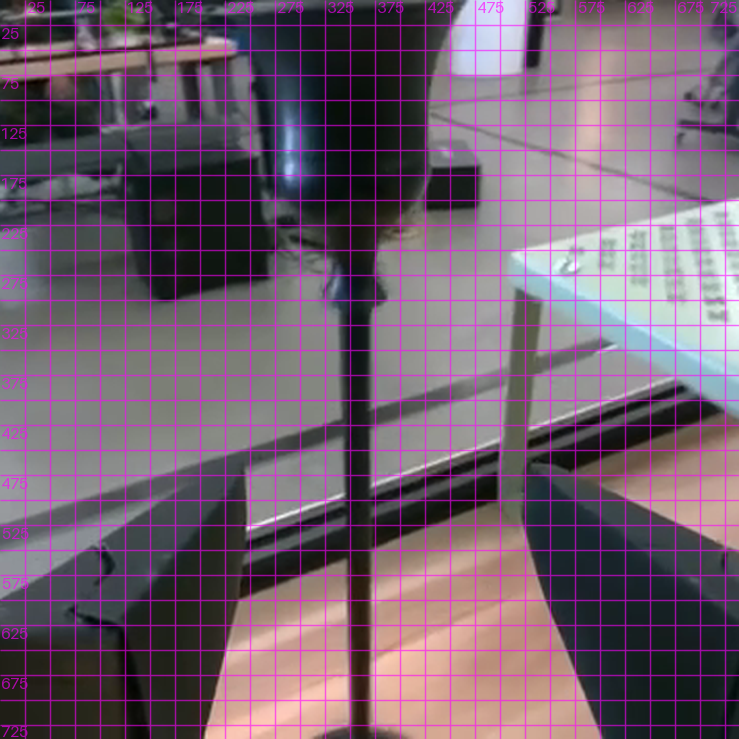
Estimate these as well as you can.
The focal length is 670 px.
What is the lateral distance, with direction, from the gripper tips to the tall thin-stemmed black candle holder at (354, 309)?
0.2 inches left

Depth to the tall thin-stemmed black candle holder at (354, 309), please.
about 4.4 inches

